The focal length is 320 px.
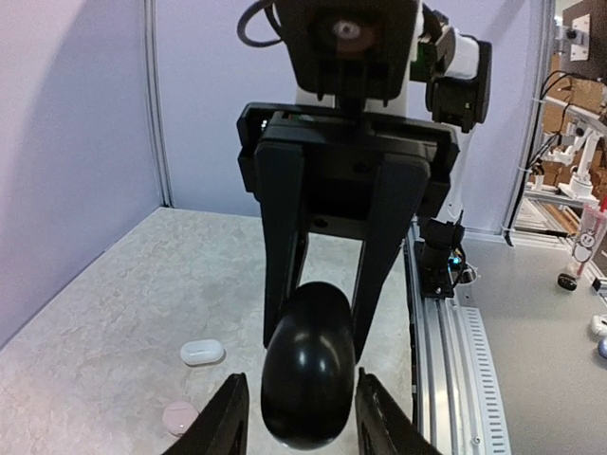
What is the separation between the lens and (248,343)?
0.486 meters

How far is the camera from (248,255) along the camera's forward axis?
707 millimetres

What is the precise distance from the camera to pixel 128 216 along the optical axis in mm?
809

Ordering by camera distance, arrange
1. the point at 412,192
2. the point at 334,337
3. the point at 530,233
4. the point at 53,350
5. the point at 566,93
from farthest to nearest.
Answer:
the point at 530,233 > the point at 566,93 > the point at 53,350 > the point at 412,192 > the point at 334,337

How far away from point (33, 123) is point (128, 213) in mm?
388

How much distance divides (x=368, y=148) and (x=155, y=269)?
64.0 centimetres

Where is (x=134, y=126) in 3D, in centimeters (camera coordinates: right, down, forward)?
(-46.0, -26.8, 78.3)

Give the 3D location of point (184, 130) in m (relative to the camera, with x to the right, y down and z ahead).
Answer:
(-0.336, -0.269, 0.866)

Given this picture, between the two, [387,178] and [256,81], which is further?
[256,81]

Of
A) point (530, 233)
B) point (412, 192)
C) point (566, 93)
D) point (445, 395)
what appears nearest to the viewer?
point (412, 192)

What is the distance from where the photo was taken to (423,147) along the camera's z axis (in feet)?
0.402

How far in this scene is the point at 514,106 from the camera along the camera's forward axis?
63.8cm

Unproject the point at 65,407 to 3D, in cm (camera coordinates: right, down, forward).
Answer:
(-34.5, 27.0, 33.3)

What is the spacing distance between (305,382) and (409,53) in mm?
92

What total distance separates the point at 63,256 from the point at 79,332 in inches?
8.34

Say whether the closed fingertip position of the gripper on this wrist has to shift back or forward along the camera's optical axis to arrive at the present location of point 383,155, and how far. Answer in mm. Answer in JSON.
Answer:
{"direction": "forward", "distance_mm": 30}

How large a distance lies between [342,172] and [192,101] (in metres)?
0.822

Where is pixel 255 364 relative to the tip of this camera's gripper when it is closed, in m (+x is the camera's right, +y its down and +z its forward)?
(-0.068, 0.158, 0.356)

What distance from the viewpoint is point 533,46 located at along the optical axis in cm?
55.6

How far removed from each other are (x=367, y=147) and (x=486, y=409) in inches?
17.53

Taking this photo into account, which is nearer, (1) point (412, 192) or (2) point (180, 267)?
(1) point (412, 192)

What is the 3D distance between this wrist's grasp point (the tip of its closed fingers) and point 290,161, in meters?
0.082

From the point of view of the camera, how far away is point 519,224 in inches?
33.47

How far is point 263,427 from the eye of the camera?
14.04 inches

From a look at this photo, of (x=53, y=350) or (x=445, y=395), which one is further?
(x=53, y=350)

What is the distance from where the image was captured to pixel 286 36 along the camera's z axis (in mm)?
81

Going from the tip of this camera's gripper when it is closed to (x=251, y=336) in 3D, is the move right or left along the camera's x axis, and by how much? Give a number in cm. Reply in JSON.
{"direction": "left", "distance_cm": 8.0}
